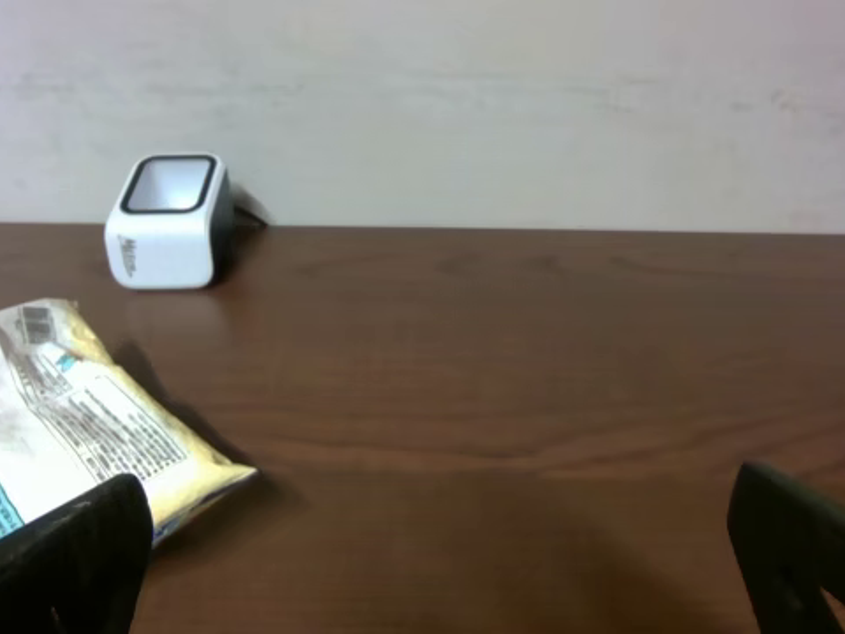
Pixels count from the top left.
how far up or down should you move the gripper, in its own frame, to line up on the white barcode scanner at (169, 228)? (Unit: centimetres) 5.8 down
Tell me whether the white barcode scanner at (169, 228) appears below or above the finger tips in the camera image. above
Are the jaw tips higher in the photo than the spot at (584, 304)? no
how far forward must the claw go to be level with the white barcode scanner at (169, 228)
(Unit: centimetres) 38.1
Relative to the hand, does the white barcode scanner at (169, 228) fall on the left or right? left
